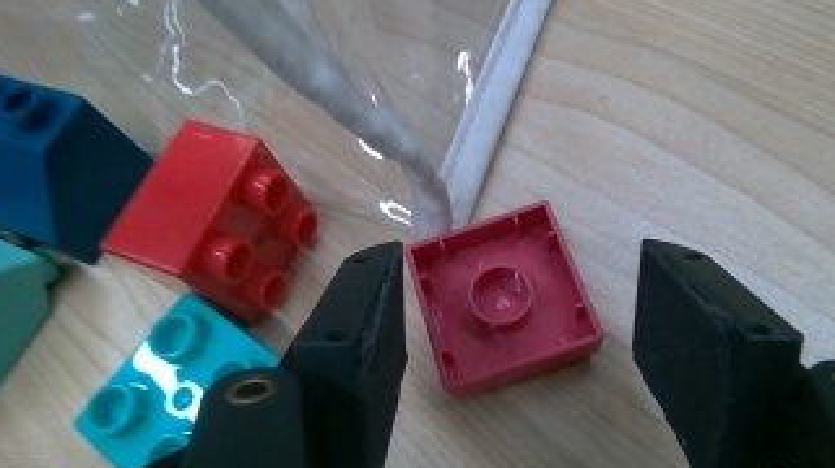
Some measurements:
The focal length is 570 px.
Operator: If a wiper moved leftward across the whole photo, which would it pass later, the red studded block at (217, 214) or the dark red block at (505, 295)?
Robot: the red studded block
Operator: Is pulling the dark red block at (505, 295) to the right in the photo a way to move it away from the red studded block at (217, 214)?
Robot: yes
